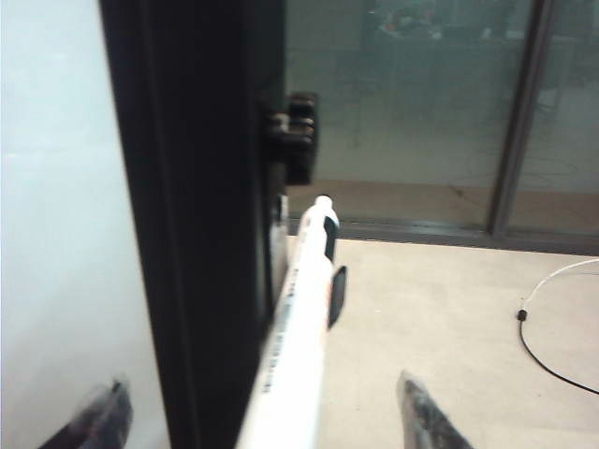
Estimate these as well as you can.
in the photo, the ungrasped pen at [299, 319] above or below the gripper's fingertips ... above
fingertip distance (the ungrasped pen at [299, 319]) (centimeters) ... 2.1
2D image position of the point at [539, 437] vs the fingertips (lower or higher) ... lower
